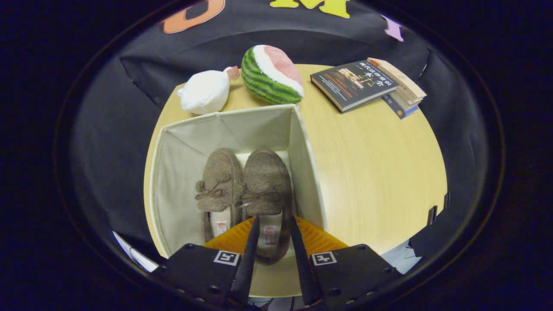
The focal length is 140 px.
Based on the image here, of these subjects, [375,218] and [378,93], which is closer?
[375,218]

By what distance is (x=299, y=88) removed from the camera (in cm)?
27.6

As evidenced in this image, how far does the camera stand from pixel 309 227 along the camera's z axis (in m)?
0.12

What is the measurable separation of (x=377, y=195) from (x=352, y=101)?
0.28 meters

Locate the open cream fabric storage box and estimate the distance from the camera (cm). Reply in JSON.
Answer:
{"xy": [173, 172], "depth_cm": 16.7}

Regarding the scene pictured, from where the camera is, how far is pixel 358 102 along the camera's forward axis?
310 millimetres

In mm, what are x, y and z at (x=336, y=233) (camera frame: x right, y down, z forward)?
(121, 188, 239)

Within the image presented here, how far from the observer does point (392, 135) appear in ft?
1.07

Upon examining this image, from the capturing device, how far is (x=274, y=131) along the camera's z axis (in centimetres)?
20.5

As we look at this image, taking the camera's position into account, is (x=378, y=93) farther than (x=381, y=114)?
No

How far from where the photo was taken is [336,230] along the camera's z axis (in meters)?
0.24

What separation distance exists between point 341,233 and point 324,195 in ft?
0.37

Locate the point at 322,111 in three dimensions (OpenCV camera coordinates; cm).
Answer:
(11.6, -14.8, 35.3)

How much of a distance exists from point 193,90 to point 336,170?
412 mm

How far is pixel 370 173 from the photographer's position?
0.28m

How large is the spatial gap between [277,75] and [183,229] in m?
0.38

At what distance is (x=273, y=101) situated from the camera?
300mm

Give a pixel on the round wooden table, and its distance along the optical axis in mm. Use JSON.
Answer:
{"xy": [371, 172], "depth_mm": 285}

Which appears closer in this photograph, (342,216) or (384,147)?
(342,216)
